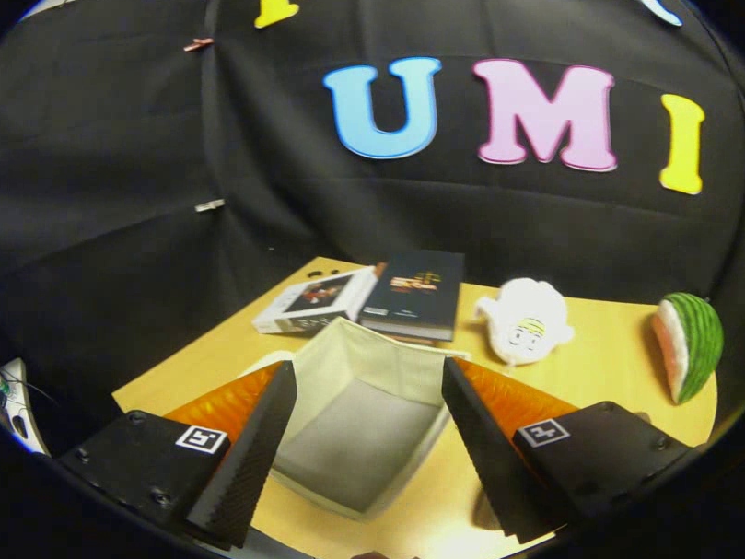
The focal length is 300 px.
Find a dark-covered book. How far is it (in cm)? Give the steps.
Position in the image: (417, 293)
Opposite edges: (373, 286), (457, 301)
Size in the image = √((457 - 373)² + (301 - 286)²) = 85 px
True size ≈ 15.7 cm
Depth = focal length × true size / size in the image = 300 × 15.7 / 85 = 55.4 cm
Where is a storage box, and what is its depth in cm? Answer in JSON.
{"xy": [362, 424], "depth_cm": 37.3}
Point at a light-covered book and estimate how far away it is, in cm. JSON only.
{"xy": [314, 302], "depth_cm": 58.4}
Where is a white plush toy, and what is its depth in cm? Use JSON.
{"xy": [526, 320], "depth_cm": 44.4}
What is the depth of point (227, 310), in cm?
102.6
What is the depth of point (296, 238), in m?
1.006
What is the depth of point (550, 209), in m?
0.668
